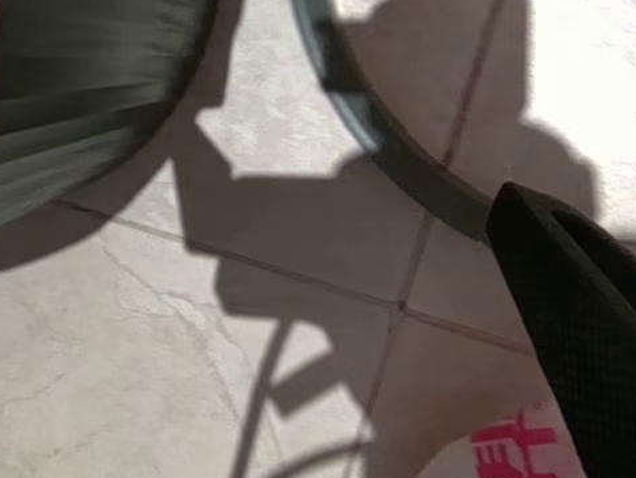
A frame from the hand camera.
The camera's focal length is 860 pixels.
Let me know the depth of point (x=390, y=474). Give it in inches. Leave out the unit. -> 14.0
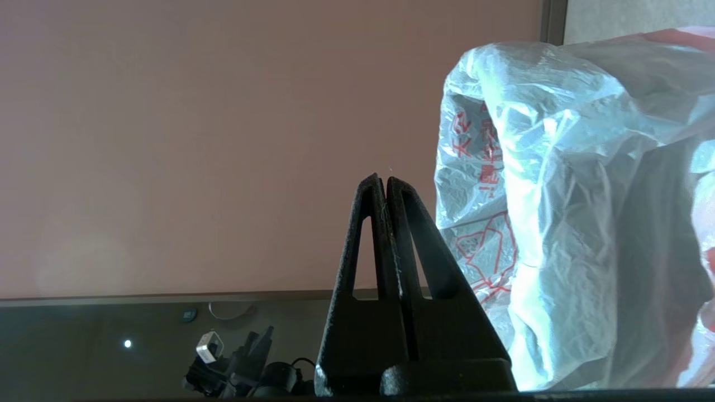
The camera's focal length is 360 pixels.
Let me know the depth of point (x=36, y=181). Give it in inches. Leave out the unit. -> 27.9
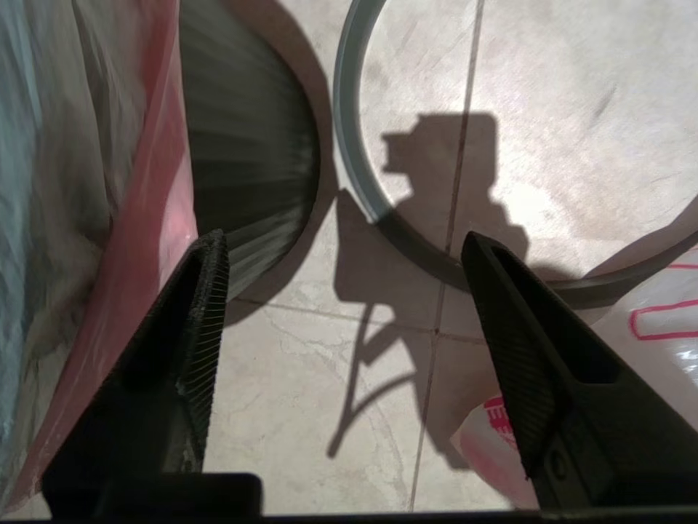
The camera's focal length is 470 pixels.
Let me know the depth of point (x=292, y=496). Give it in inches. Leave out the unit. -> 14.8
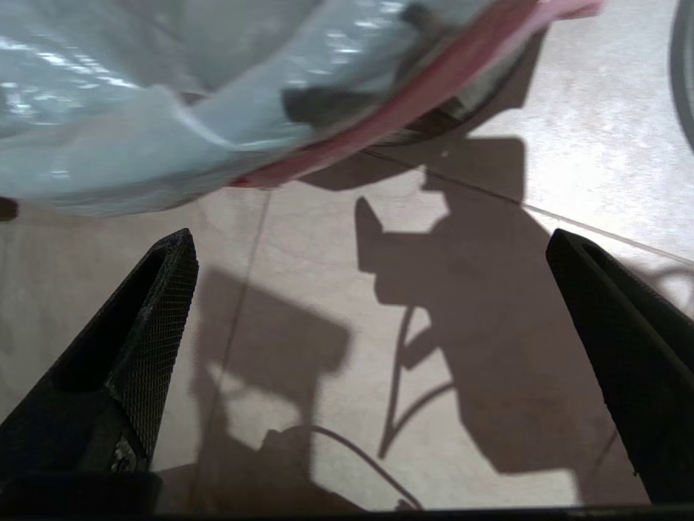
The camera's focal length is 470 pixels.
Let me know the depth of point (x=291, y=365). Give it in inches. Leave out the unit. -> 16.0
